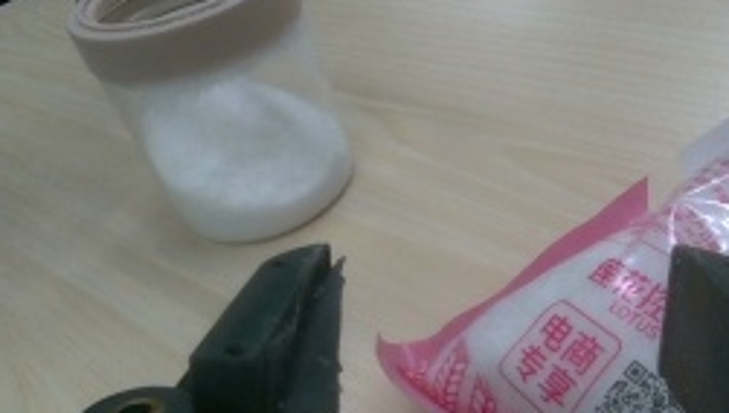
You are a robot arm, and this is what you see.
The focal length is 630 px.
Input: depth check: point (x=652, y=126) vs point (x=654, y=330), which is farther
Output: Between point (x=654, y=330) and point (x=652, y=126), the one that lies farther from the camera is point (x=652, y=126).
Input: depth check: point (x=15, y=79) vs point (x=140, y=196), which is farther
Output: Between point (x=140, y=196) and point (x=15, y=79), the one that lies farther from the camera is point (x=15, y=79).
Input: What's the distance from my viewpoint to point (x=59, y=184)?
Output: From the look of it, point (x=59, y=184) is 0.335 m from the camera.
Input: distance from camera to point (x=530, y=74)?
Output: The depth at point (x=530, y=74) is 0.309 m.
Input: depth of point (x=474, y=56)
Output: The camera sees point (x=474, y=56) at a depth of 0.335 m.
